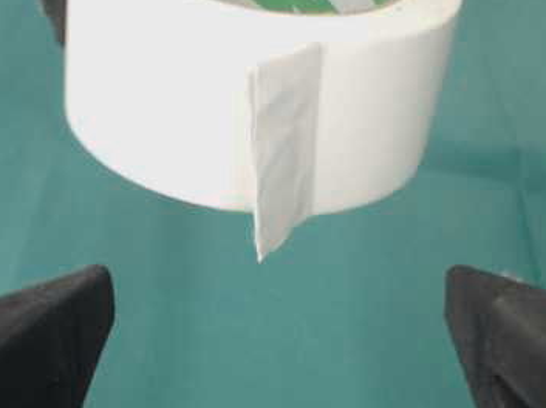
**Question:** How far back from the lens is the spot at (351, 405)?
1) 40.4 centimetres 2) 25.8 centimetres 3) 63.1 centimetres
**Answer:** 1

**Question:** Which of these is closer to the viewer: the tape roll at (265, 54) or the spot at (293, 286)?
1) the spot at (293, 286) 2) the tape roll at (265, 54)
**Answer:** 2

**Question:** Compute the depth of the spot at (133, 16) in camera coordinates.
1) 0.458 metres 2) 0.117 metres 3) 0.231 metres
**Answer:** 3

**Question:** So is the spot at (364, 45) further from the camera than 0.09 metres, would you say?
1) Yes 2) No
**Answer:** 1

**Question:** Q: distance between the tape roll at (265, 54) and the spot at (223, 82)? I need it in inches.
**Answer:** 0.5 inches.

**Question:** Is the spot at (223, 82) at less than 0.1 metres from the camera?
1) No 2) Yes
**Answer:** 1

